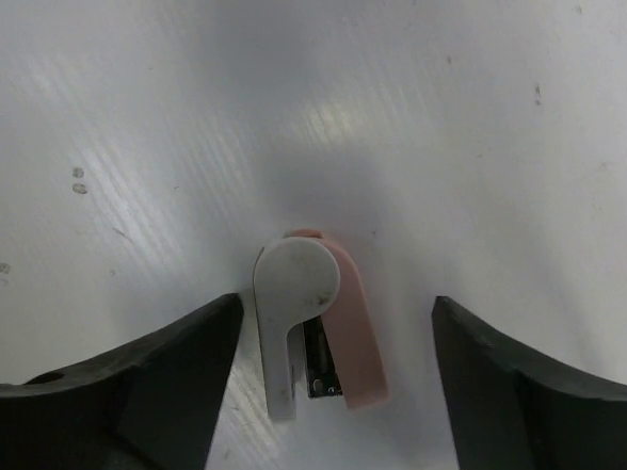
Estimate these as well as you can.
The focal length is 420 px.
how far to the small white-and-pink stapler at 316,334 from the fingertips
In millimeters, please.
20
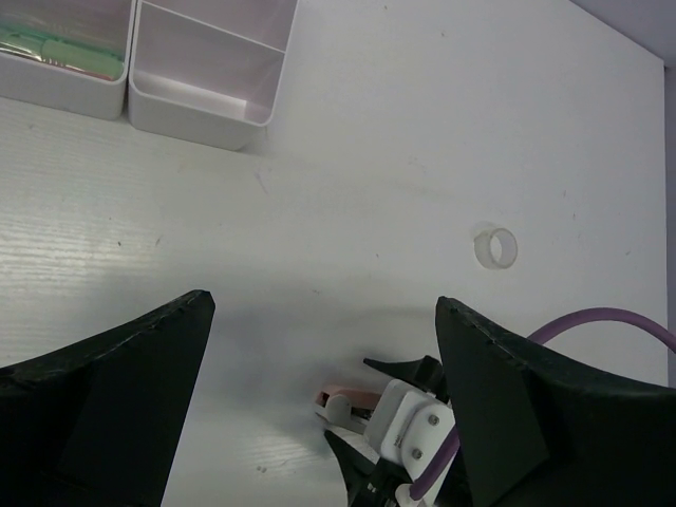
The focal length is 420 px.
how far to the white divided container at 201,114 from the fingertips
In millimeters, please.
197
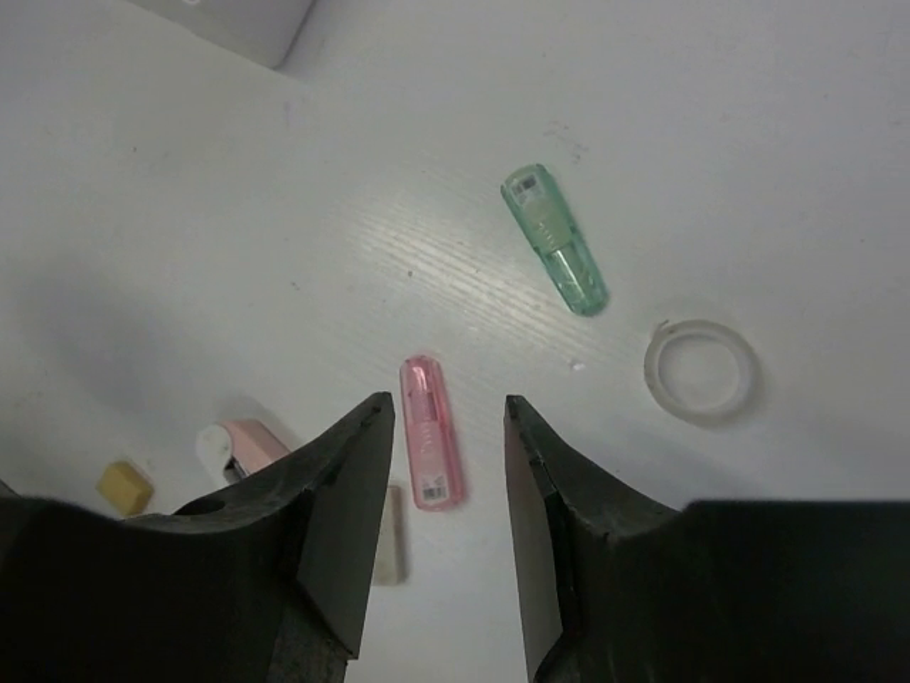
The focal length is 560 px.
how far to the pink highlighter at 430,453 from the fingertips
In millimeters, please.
166
